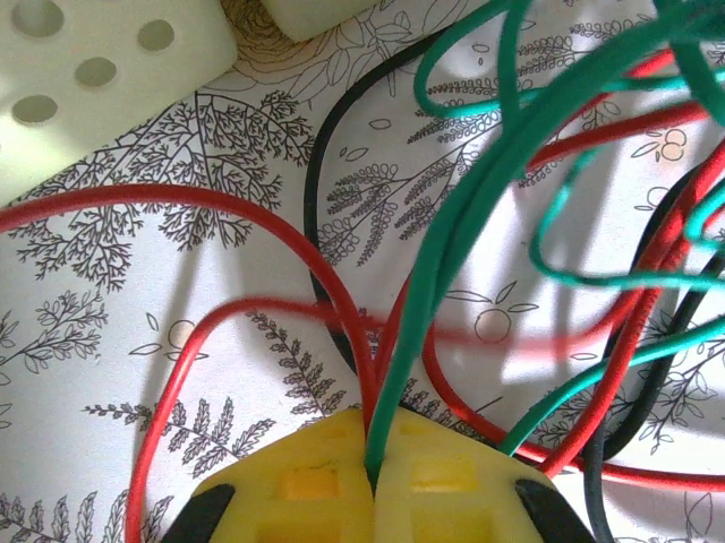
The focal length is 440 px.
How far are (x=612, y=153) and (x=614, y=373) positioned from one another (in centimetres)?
5.5

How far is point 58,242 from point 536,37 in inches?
5.36

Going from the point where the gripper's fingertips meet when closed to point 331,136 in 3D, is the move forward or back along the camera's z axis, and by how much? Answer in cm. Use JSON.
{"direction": "forward", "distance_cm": 2.0}

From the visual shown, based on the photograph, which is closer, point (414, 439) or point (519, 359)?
point (414, 439)

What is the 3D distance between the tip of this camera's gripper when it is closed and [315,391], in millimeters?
17

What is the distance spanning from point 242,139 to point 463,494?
3.81 inches

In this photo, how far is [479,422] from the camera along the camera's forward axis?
9.8cm

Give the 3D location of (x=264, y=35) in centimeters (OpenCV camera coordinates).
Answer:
(-2.8, -6.6, 12.1)

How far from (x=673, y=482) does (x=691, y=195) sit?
64 mm

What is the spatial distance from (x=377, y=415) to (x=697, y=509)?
0.254 ft

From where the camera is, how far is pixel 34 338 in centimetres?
10.7

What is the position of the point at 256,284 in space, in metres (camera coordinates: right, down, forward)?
(-0.027, 0.003, 0.107)

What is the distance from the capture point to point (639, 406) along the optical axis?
9.6 cm

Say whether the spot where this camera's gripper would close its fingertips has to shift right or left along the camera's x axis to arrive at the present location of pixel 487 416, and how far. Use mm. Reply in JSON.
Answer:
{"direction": "right", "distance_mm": 25}

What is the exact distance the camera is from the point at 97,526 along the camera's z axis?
0.321 feet

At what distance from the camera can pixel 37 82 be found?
8.6 cm

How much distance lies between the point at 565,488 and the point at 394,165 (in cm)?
8.4

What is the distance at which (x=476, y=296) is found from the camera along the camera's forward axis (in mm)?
104

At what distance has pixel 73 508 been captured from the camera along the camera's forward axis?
9.9cm

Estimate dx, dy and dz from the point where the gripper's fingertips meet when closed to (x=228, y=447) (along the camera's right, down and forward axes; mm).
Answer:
(-33, 6, 6)

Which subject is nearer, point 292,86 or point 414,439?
point 414,439

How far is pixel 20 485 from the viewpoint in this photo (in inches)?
3.95

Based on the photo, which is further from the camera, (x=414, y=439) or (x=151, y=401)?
(x=151, y=401)

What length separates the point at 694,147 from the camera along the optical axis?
0.355 ft

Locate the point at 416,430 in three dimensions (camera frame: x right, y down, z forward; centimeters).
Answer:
(0.9, 2.9, 8.0)
